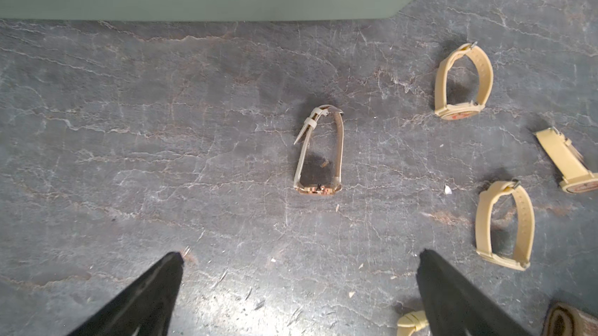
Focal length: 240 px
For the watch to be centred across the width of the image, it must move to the left.
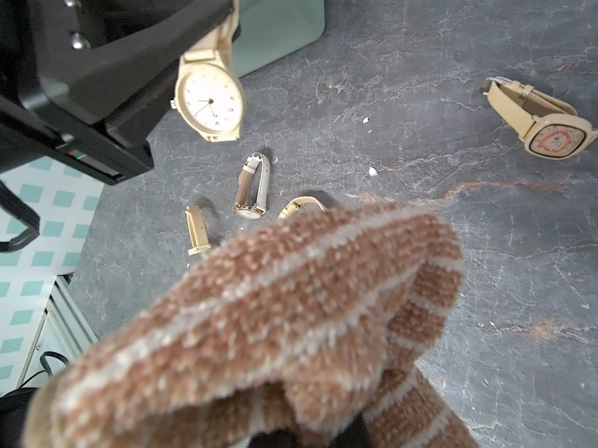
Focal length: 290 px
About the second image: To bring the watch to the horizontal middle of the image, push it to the left.
